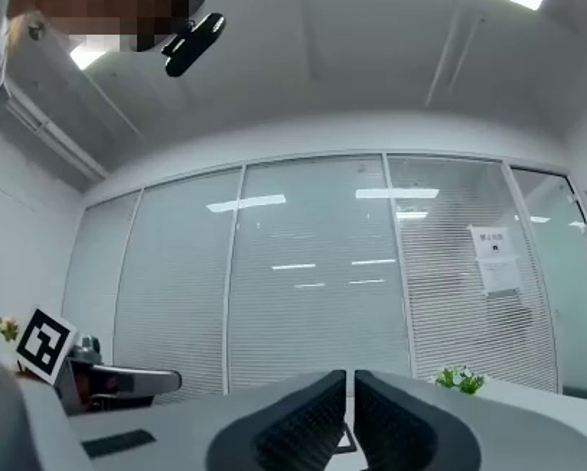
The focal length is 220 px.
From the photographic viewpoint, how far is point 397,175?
143.8cm

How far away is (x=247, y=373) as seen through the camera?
1141 millimetres

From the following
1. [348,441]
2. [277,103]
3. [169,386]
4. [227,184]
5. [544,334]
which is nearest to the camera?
[169,386]

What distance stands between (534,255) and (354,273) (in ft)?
4.438

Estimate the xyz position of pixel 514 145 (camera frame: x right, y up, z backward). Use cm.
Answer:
(195.0, 95.9, -132.0)

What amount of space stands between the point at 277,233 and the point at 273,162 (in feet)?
2.025

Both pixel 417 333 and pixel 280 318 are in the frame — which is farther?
pixel 280 318

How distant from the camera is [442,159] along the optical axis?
1.425 m

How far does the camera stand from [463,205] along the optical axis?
122.5cm

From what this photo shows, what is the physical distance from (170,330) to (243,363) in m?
0.580

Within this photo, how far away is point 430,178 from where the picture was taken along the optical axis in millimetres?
1373

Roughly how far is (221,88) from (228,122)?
0.674 m

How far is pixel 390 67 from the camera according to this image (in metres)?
1.826

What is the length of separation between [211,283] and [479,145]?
7.837ft

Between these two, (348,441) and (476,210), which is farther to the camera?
(476,210)

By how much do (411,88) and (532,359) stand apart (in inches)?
101.13

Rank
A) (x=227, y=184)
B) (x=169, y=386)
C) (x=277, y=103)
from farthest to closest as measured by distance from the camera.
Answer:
(x=277, y=103), (x=227, y=184), (x=169, y=386)

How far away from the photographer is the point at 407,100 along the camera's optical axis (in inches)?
69.39

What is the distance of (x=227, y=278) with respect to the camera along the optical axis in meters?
1.407

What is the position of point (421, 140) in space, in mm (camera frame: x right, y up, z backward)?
(999, 818, -1532)

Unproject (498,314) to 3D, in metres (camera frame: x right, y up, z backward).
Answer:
(1.218, -0.452, -0.875)

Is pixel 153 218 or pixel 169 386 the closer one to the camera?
pixel 169 386

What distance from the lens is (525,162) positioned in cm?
122.6
